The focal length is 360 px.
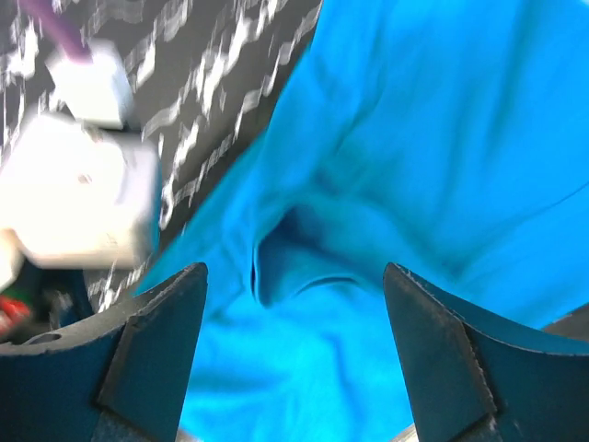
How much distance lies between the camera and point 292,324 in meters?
0.231

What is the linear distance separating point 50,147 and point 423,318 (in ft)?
0.423

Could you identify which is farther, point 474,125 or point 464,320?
point 474,125

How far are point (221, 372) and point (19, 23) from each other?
347mm

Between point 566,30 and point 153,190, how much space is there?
22.0 centimetres

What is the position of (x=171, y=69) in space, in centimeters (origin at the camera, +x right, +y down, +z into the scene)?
(-9.7, -11.8, 27.3)

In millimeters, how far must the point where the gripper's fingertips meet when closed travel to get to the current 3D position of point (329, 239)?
80

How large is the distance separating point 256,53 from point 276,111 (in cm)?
5.6

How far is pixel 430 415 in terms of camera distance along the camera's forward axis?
3.96 inches

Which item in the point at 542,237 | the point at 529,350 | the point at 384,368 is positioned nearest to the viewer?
the point at 529,350

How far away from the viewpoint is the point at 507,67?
7.73 inches

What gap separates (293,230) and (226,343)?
0.092 metres

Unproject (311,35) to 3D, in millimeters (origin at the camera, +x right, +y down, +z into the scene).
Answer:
(9, -126, 239)

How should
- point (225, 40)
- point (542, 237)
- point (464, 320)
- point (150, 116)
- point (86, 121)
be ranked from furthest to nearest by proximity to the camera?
point (150, 116) > point (225, 40) > point (542, 237) > point (86, 121) > point (464, 320)

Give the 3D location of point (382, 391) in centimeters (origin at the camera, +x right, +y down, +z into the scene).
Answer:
(5.2, 10.4, 22.3)

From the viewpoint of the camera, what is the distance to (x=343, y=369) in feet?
0.740

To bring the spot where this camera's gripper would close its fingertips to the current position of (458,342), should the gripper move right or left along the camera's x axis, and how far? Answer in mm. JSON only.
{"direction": "right", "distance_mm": 38}

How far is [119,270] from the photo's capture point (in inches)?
11.82

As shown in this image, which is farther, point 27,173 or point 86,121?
point 86,121

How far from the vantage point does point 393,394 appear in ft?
0.728

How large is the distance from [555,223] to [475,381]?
0.526ft

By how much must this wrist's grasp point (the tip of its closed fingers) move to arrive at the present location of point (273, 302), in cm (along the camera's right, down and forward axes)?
(-1.4, 2.9, 7.7)

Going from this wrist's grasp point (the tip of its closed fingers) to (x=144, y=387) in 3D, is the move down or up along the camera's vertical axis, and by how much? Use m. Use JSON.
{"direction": "down", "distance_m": 0.021}

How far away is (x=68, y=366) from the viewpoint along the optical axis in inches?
2.39

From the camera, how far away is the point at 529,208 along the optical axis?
196 millimetres

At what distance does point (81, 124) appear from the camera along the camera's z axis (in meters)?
0.128

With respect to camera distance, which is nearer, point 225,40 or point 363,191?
point 363,191
